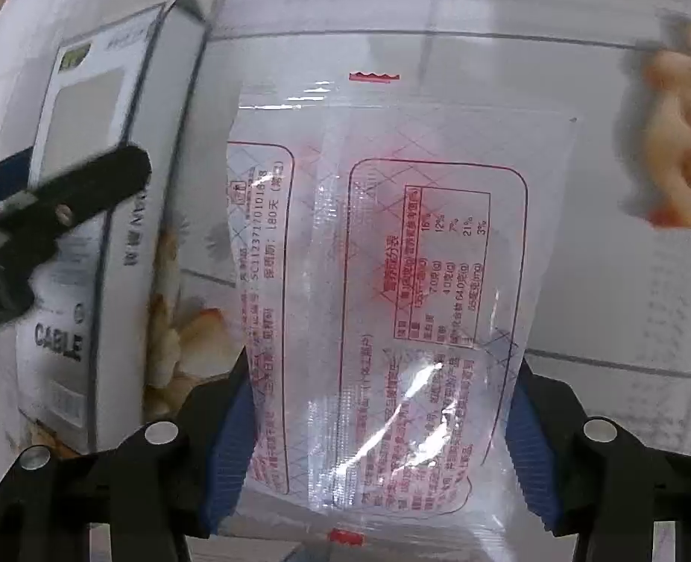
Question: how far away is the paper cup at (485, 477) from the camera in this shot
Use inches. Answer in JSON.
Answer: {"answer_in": null}

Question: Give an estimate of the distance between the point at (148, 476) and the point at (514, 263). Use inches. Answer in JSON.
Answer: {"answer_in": 3.4}

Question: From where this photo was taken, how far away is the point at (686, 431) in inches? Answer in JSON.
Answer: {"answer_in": 3.8}

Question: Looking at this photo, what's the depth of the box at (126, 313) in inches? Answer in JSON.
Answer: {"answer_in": 6.6}

